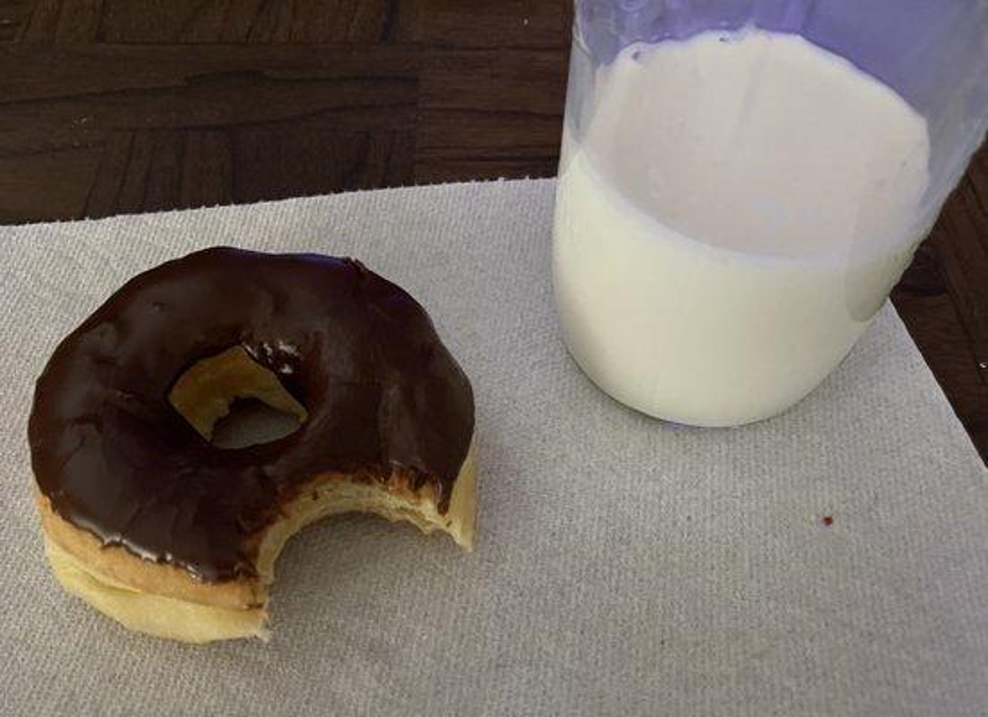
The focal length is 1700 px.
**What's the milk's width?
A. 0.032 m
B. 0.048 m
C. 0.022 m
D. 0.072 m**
D

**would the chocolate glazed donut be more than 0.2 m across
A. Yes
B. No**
B

